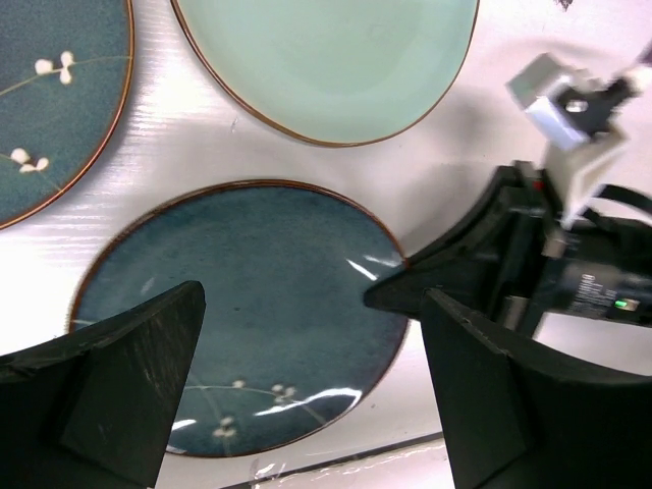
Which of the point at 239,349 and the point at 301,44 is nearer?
the point at 301,44

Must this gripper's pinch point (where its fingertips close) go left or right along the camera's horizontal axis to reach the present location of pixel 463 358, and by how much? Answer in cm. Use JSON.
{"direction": "right", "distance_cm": 4.1}

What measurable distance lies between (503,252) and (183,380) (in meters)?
0.174

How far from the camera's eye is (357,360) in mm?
297

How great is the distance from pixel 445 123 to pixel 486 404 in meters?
0.255

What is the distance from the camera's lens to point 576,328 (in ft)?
1.364

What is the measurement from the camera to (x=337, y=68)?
9.97 inches

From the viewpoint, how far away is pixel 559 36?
0.320m

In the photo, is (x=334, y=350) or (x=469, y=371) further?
(x=334, y=350)

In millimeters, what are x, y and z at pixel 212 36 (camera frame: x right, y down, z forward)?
(-62, -116, 217)

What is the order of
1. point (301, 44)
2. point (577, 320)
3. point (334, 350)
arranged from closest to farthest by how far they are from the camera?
point (301, 44) < point (334, 350) < point (577, 320)

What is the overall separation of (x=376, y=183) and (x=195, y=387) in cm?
18.8

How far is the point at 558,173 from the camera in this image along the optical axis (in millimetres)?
203

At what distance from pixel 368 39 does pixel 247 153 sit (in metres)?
0.108

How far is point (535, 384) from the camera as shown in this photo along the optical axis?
68mm

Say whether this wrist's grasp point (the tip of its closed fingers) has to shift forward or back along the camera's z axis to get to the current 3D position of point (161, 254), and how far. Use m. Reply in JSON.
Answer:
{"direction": "forward", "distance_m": 0.073}

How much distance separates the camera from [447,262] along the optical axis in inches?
9.47

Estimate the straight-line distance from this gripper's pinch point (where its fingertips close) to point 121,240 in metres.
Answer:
0.123

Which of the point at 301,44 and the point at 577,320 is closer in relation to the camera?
the point at 301,44

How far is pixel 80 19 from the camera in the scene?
0.192 m

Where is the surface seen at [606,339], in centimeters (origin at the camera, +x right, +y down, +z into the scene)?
(31.2, 10.2, 44.0)

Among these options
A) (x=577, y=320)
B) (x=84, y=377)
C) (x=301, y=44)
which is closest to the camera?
(x=84, y=377)

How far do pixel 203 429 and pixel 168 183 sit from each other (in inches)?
6.45

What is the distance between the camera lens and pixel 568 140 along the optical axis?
0.185m

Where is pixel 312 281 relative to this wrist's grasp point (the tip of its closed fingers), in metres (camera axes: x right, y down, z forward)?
(-0.003, 0.006, 0.125)

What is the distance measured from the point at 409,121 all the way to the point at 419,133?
3.3 cm

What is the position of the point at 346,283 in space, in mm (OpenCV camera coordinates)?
(14, 25, 279)
